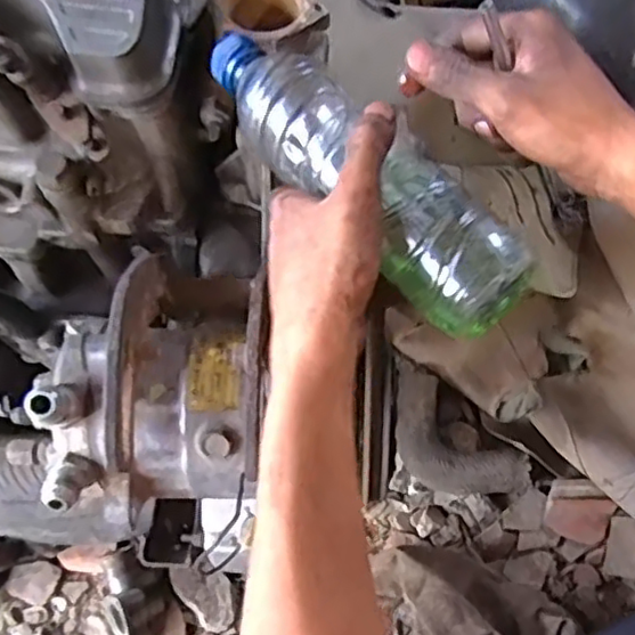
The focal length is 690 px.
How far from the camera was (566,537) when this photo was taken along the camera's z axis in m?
0.82

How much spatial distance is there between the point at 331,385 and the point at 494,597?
515 millimetres

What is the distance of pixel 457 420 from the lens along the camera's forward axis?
0.93 metres

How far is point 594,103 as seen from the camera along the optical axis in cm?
35.7

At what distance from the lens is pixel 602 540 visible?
31.49 inches

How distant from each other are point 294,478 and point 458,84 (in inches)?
8.68

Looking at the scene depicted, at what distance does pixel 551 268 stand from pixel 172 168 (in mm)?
478

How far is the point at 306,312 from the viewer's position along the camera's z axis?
33.7 cm

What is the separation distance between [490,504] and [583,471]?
128mm

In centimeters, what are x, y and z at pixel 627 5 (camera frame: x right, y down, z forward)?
(31.0, -30.4, 70.3)

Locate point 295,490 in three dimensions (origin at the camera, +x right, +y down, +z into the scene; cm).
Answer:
(-0.9, 8.0, 31.5)

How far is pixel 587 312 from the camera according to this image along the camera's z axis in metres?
0.95

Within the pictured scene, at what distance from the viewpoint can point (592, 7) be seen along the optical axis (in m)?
0.71

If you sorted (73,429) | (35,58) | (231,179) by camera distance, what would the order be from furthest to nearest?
(231,179) > (35,58) > (73,429)

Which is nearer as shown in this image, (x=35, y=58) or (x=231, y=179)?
(x=35, y=58)

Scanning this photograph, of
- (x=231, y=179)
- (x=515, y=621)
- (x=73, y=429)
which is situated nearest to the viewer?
(x=73, y=429)

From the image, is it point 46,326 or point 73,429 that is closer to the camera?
point 73,429

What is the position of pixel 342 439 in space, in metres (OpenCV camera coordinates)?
(0.013, 0.061, 0.339)

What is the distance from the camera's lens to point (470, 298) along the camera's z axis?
0.36 meters

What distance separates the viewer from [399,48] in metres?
0.89

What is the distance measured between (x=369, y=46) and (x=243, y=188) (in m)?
0.41

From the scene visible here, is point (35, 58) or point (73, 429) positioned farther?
point (35, 58)

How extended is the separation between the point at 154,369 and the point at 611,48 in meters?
0.56
